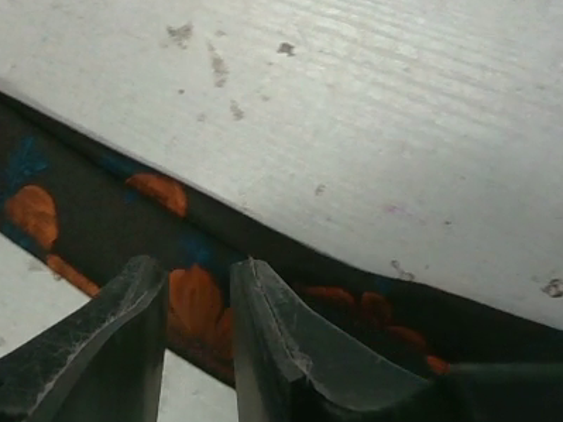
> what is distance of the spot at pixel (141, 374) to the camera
11.2 centimeters
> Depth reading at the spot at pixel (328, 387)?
7.3 centimeters
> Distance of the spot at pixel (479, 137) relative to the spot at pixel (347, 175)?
3.5 centimeters
